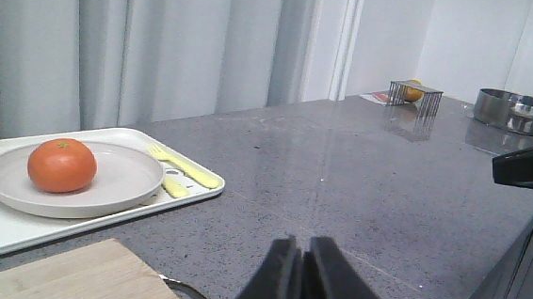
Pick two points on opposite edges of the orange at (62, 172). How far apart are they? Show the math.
Real span: about 6.3 cm
Edge pixels: (62, 138), (62, 192)
Span in the image = 192 - 138 = 54 px
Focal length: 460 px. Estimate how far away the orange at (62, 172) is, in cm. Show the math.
Depth = focal length * real span / span in the image = 460 * 6.3 / 54 = 53.7 cm
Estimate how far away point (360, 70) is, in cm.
141.3
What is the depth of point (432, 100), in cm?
134.8
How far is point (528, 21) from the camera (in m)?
1.495
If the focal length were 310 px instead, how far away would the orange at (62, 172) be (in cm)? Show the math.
Depth = focal length * real span / span in the image = 310 * 6.3 / 54 = 36.2 cm
